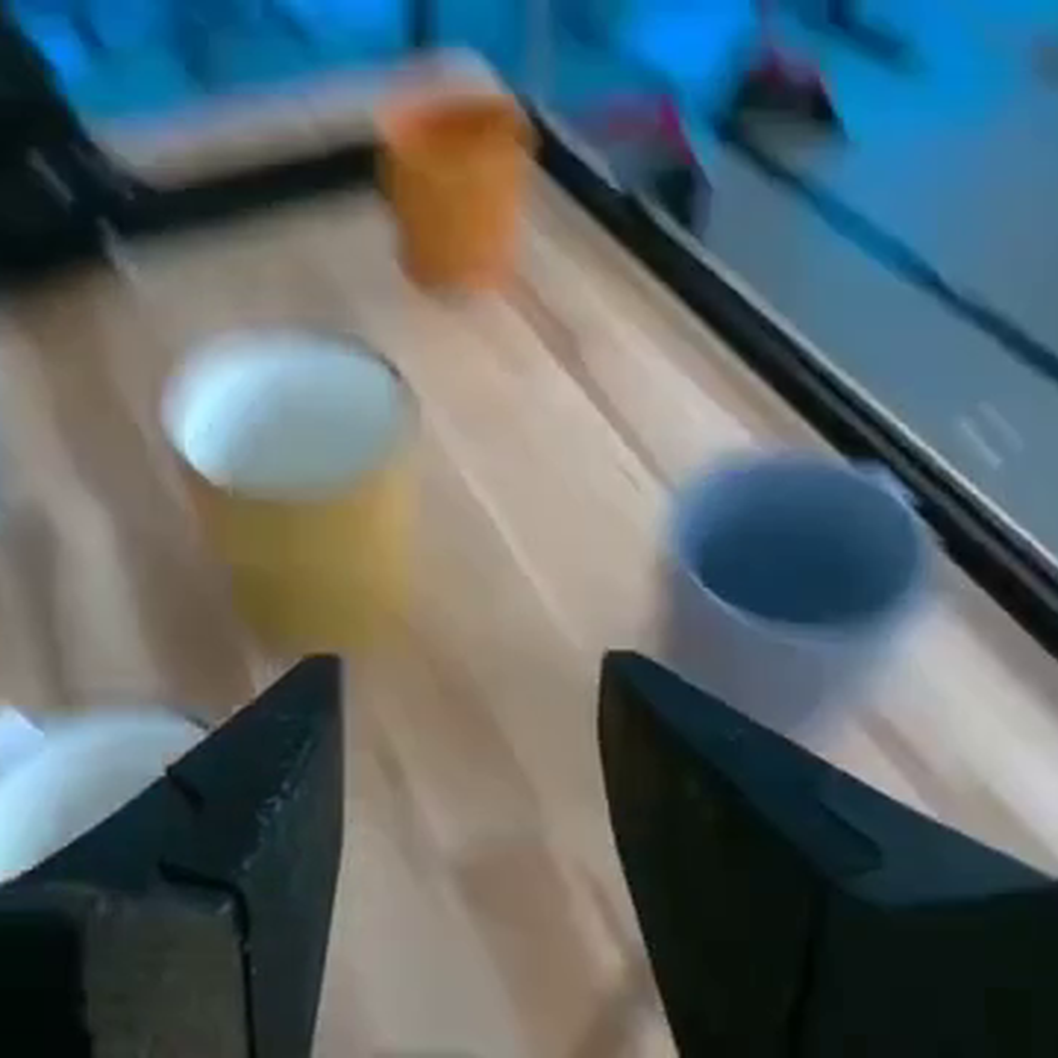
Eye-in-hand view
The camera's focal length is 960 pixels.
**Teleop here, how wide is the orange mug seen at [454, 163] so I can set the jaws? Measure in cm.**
8.3 centimetres

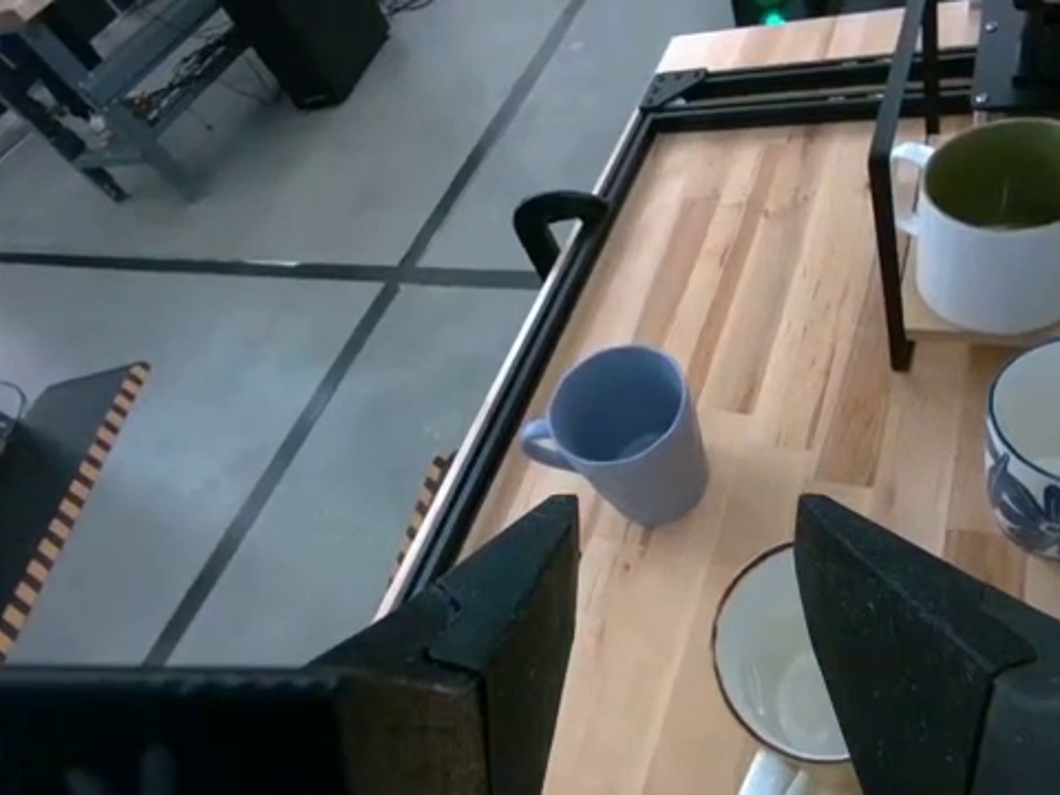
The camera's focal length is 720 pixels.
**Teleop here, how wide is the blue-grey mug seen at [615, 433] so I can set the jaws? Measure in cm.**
11.1 centimetres

